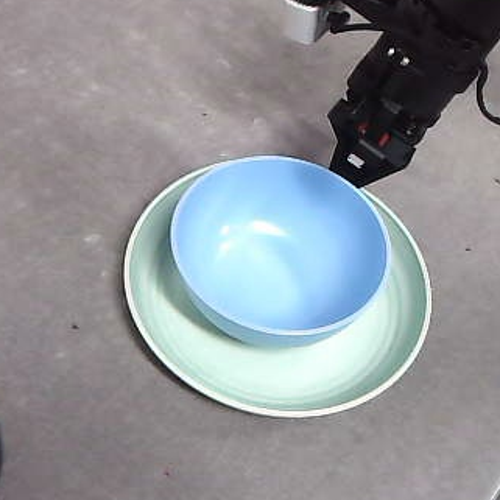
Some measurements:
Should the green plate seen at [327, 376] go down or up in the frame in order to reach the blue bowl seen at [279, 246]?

up

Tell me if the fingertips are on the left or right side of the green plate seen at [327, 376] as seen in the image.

left

